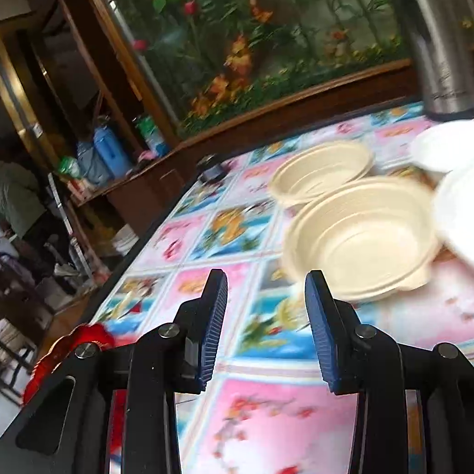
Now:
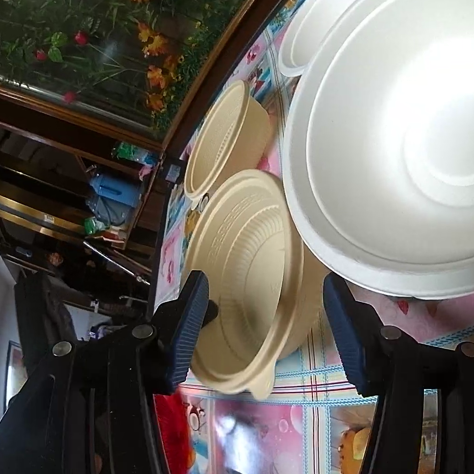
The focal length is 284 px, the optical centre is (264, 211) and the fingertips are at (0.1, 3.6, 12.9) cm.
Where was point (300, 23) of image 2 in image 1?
[422, 137]
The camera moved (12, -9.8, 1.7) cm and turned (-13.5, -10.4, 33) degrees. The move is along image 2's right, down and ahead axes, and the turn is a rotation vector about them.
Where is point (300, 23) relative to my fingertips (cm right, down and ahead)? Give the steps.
In image 1: (422, 137)
Lens distortion: too large to triangulate
Depth ~ 21.5 cm
Right of the camera ~ 3.3 cm
Down from the camera ~ -17.1 cm
Offset = (right, down, depth) - fingertips = (3.3, -17.1, 21.5) - (0.1, 3.6, 12.9) = (3.2, -20.7, 8.6) cm
Would closing now pinch that exact spot? no
